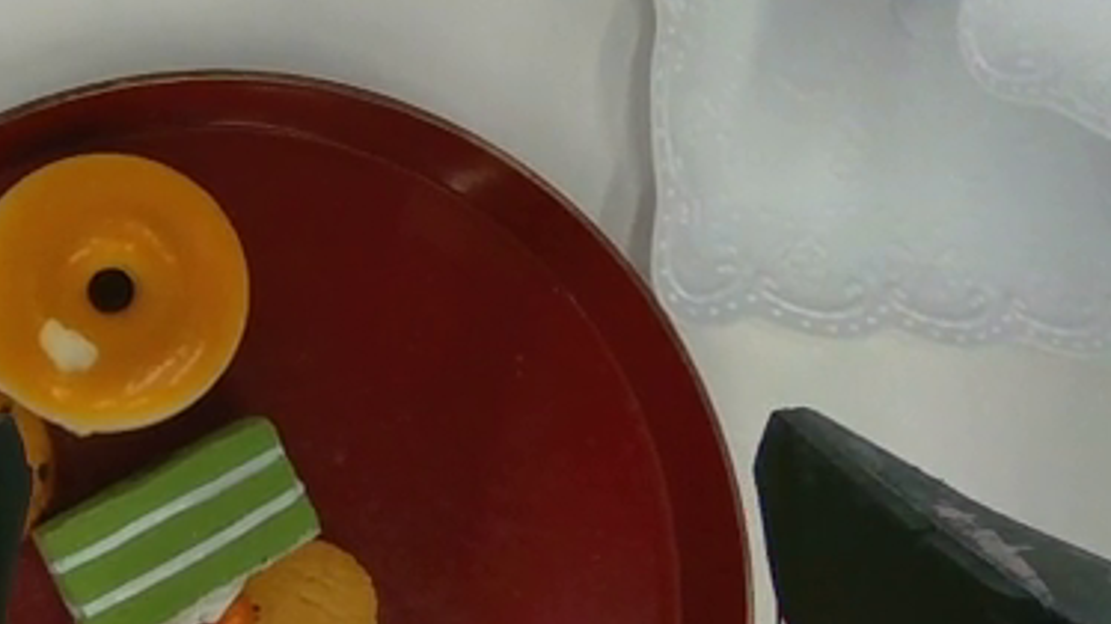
Tell me how wide the green striped cake is. Answer: 4.0 centimeters
Guess the length of the green striped cake. Answer: 6.4 centimeters
If I drew a straight line from the dark red tray at (461, 361) to the green striped cake at (152, 551), how long would it be? Answer: 11.1 centimeters
What's the camera depth reading for the orange donut at (102, 257)? Answer: 32.2 centimeters
